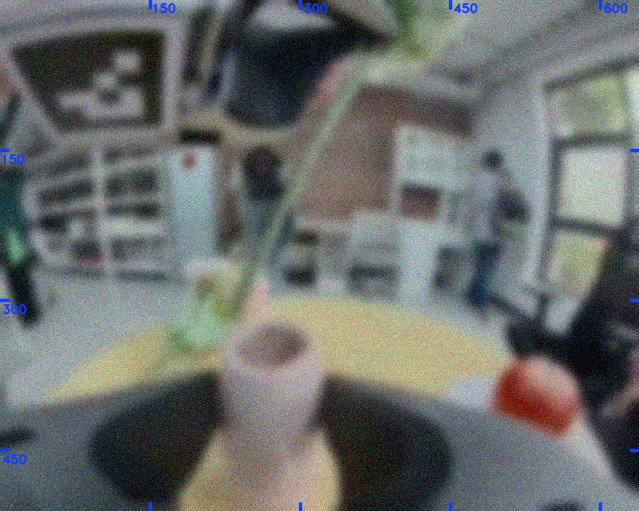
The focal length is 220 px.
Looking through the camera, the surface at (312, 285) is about 8 ft away.
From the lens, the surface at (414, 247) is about 7 ft away.
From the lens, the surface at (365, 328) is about 1 ft away.
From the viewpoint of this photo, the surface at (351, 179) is 9 ft away.
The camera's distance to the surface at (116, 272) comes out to 7 ft.
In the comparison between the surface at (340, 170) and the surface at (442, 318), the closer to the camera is the surface at (442, 318).
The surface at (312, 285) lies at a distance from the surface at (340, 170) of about 5 ft.
